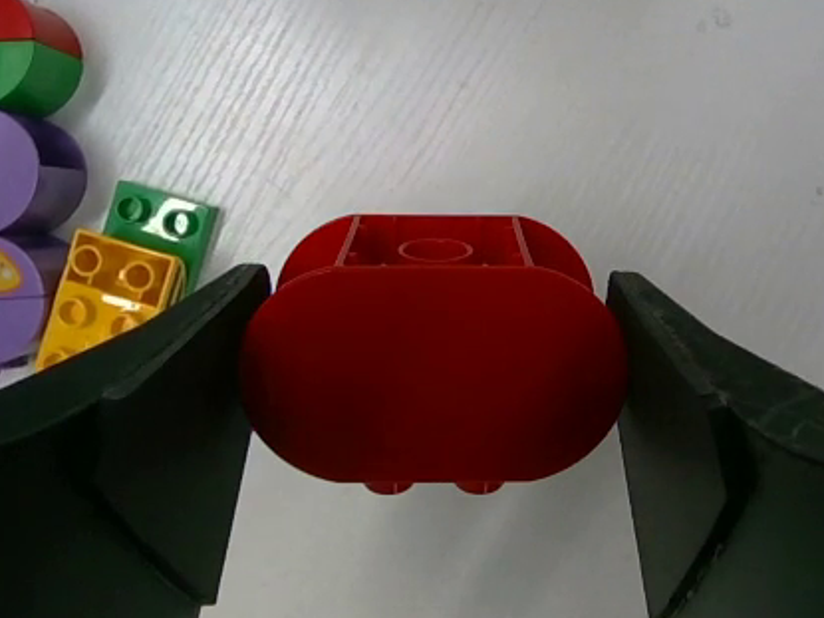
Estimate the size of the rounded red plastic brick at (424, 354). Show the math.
Physical size: about 6.0 cm
Endpoints: (243, 354), (624, 354)
Size in the image = 624 - 243 = 381 px
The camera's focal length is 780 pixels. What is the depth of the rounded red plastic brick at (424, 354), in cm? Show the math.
Depth = focal length * physical size / size in the image = 780 * 6.0 / 381 = 12.3 cm
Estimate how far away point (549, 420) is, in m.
0.13
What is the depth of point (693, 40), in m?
0.27
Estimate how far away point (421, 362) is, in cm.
12.3
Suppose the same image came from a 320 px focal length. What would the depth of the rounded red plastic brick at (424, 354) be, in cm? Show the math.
Depth = focal length * physical size / size in the image = 320 * 6.0 / 381 = 5.0 cm
